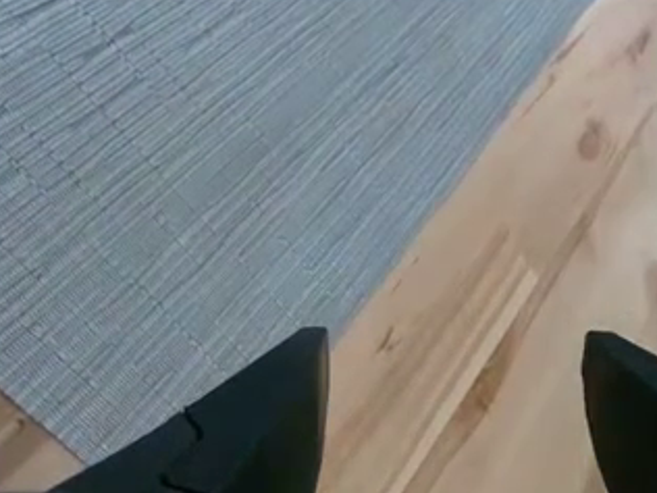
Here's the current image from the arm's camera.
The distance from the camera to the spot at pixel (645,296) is 0.419 metres.
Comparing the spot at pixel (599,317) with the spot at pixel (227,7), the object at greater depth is the spot at pixel (599,317).
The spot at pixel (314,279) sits 0.280 metres from the camera.
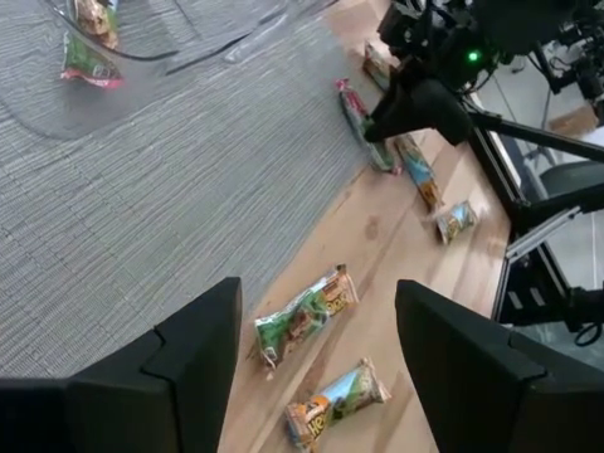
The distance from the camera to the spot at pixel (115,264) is 0.245 metres.
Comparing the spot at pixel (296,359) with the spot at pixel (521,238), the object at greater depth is the spot at pixel (521,238).
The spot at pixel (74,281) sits 0.226 metres from the camera.
